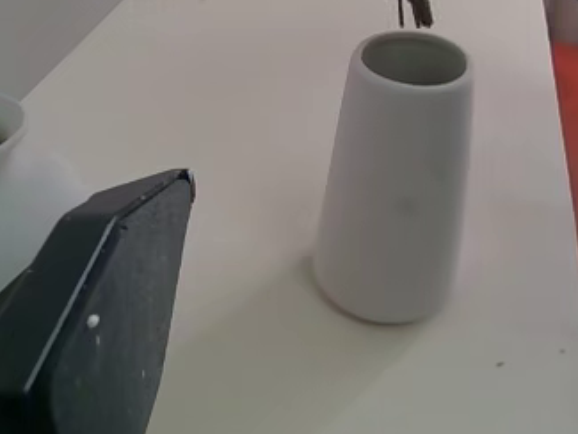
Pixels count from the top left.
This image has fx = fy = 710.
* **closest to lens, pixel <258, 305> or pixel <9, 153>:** pixel <9, 153>
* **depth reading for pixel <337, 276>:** 36 centimeters
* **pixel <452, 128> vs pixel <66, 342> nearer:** pixel <66, 342>
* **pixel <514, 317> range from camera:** 37 centimeters
